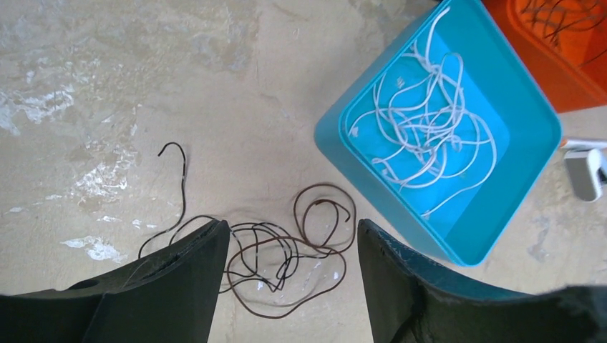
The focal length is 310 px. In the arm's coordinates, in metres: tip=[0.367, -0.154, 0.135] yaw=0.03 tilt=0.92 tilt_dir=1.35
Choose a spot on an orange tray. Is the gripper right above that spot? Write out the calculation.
Orange tray: pixel (561, 55)
Going straight down, the gripper lands at: (252, 210)
Offset right in the image ≈ 0.293 m
Offset up in the image ≈ 0.154 m
Image right, in the arm's axes = (cos(yaw), sin(yaw)) = (cos(0.03), sin(0.03)) = (1.000, 0.030)
Image up, in the arm's axes = (-sin(yaw), cos(yaw)) = (-0.030, 1.000)
Move = offset right * image right + offset up * image up = 0.293 * (1.000, 0.030) + 0.154 * (-0.030, 1.000) = (0.288, 0.163) m
New position = tip + move = (0.367, -0.154) + (0.288, 0.163) = (0.655, 0.009) m
Length of the move = sqrt(0.288^2 + 0.163^2) = 0.331 m
Lined up (within 0.02 m)? 0.331 >= 0.02, so no
